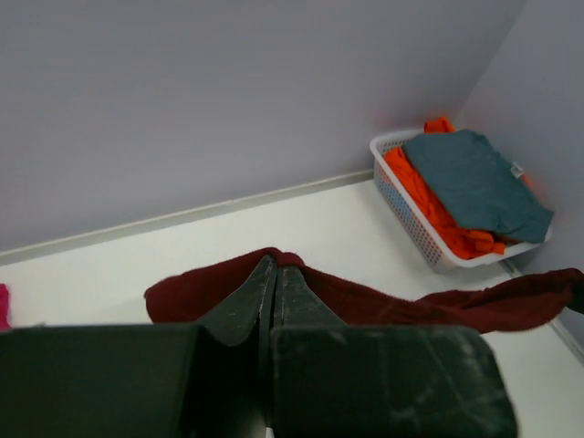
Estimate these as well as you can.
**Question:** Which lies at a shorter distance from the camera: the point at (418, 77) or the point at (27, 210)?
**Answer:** point at (27, 210)

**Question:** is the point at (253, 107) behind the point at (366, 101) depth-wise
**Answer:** no

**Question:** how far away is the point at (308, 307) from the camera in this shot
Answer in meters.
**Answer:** 0.089

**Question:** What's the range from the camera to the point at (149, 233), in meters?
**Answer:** 0.696

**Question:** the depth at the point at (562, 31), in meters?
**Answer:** 0.607

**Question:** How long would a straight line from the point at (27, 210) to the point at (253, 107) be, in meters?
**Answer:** 0.414

